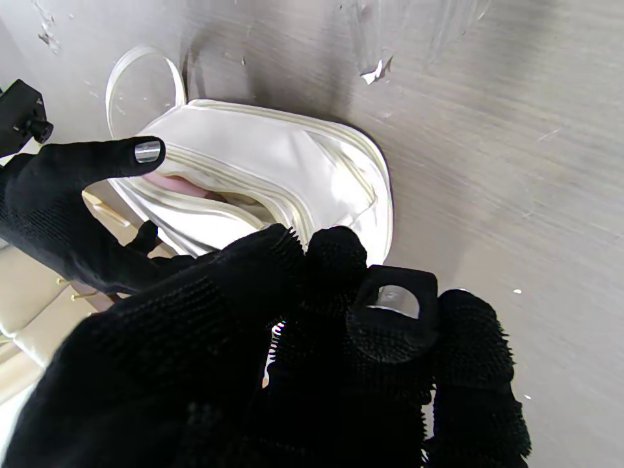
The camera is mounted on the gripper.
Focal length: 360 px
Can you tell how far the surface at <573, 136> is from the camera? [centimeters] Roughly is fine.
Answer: 18 centimeters
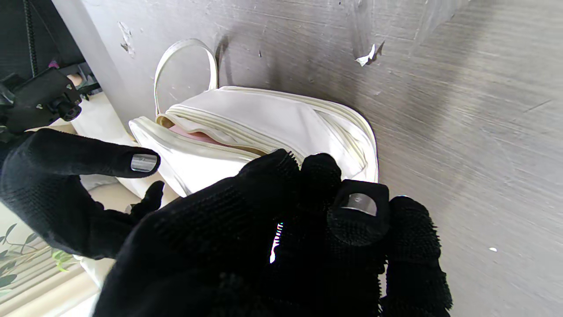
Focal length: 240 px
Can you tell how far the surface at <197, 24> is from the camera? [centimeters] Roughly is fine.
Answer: 28 centimeters
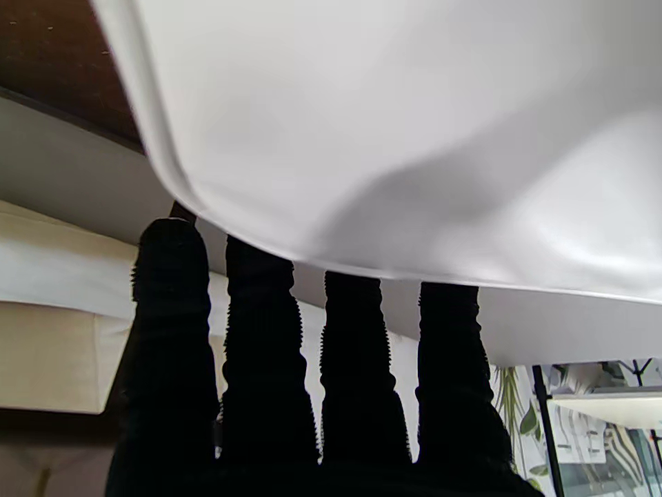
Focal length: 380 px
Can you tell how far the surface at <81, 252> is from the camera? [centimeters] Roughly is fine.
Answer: 35 centimeters
